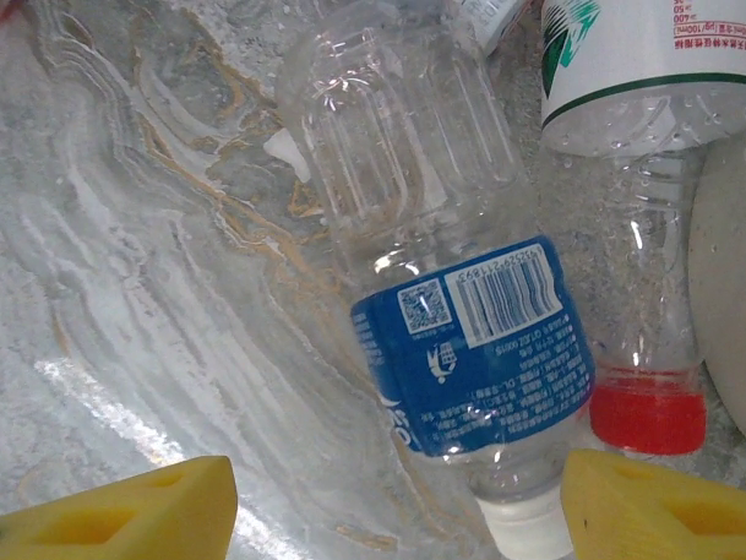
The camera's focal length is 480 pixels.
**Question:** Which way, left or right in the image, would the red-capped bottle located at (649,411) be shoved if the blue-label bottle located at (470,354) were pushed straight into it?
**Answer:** right

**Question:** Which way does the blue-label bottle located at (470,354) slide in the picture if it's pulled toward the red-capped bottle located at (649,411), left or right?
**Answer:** right

